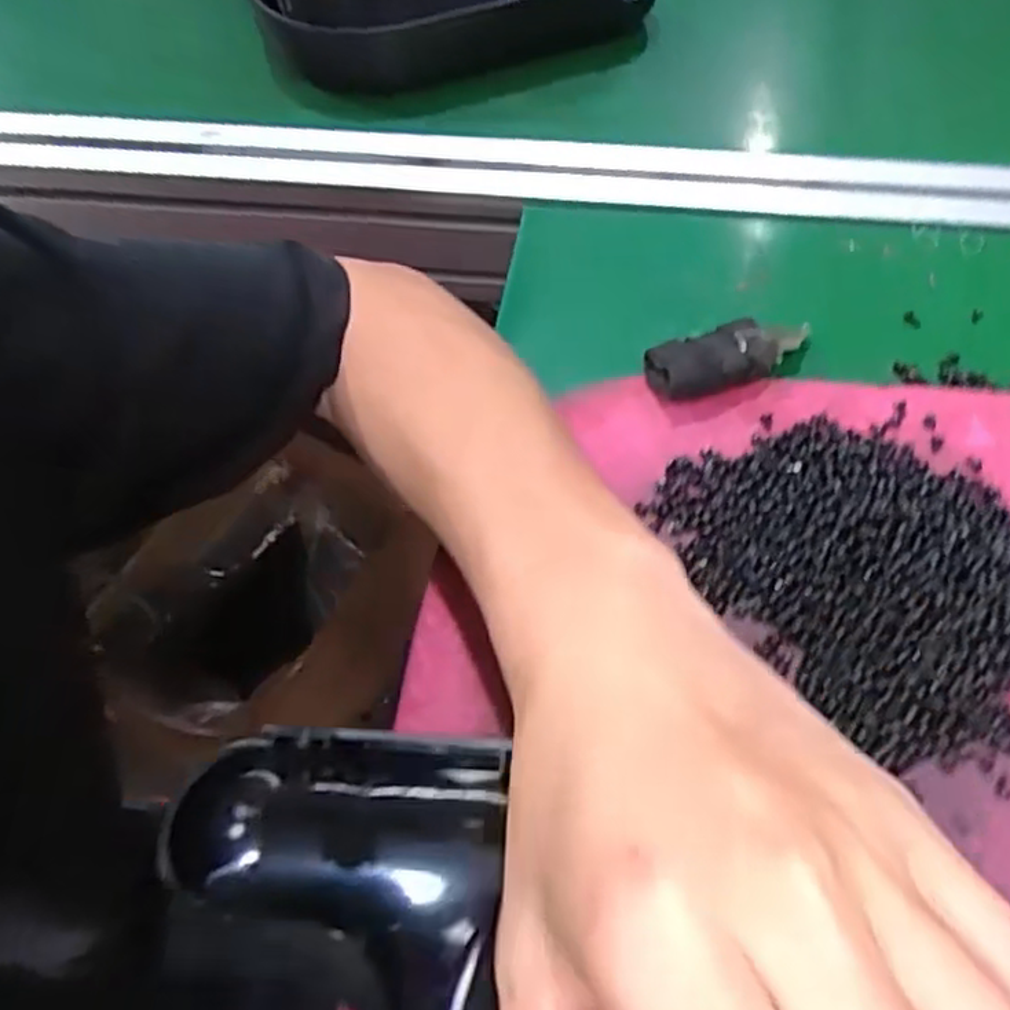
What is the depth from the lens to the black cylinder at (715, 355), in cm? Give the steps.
Edges: (645, 381), (808, 332)
True size parallel to the image plane ≈ 6.6 cm
Apparent size = √((808 − 645)² + (381 − 332)²) = 170 px
Focal length ≈ 910 px
Distance = focal length × true size / apparent size = 910 × 6.6 / 170 = 35.3 cm
